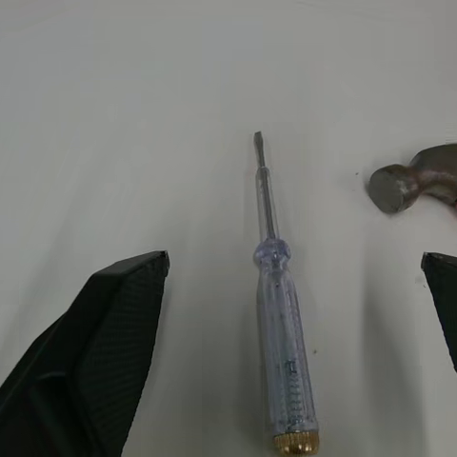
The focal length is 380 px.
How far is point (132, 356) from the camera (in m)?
0.076
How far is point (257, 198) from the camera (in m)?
0.150
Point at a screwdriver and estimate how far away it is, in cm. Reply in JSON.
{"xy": [293, 423], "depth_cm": 10.0}
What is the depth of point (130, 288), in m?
0.077
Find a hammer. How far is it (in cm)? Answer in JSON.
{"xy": [447, 171], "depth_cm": 15.9}
